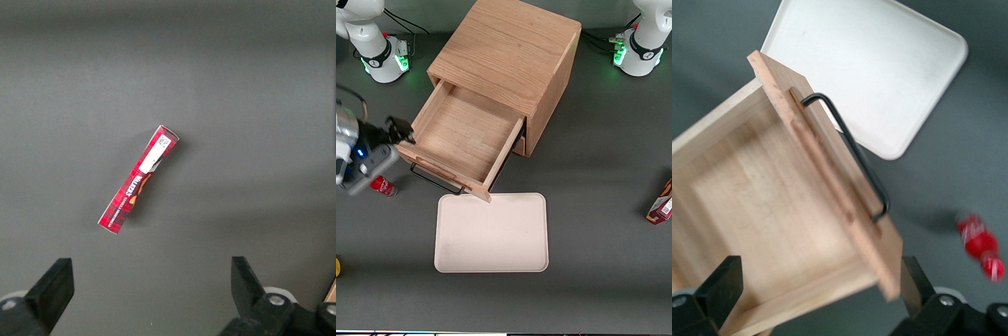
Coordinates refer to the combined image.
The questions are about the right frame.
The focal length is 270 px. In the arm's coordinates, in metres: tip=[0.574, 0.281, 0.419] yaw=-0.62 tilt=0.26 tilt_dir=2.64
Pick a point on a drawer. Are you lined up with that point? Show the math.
Drawer: at (762, 203)
Where the gripper would land: (849, 215)
Gap right in the picture ≈ -0.152 m
Gap up in the picture ≈ -0.032 m, ignoring height (the point only appears above the landing spot because of the viewpoint)
Picture right, in the arm's axes = (cos(yaw), sin(yaw)) = (cos(-0.62), sin(-0.62)) = (0.814, -0.581)
Picture up, in the arm's axes = (-sin(yaw), cos(yaw)) = (0.581, 0.814)
Move = gap right × picture right + gap up × picture up = -0.152 × (0.814, -0.581) + (-0.032) × (0.581, 0.814) = (-0.142, 0.062) m
New position = tip + move = (0.574, 0.281) + (-0.142, 0.062) = (0.432, 0.343) m
Length of the move = √((-0.142)² + 0.062²) = 0.155 m
Lined up (within 0.02 m)? 0.155 ≥ 0.02, so no
